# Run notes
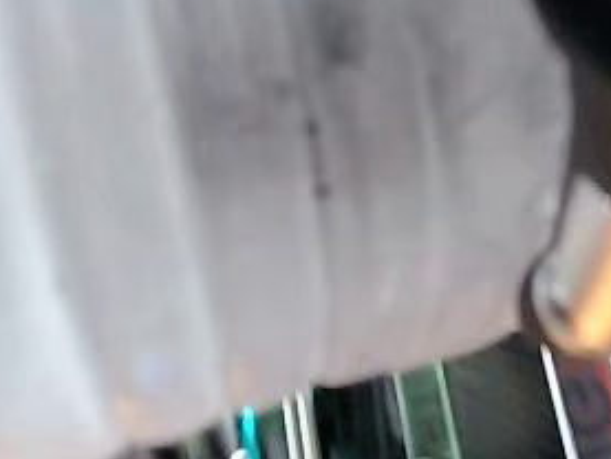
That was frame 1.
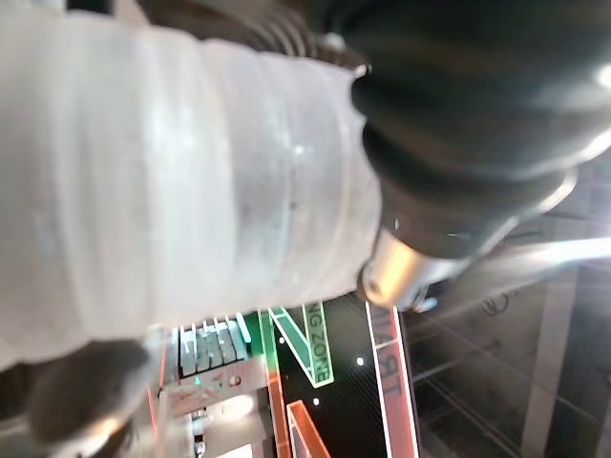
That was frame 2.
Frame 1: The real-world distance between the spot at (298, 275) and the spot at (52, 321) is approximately 3.2cm.
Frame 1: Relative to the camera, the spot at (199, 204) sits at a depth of 9.3cm.
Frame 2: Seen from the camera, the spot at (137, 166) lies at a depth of 7.9cm.
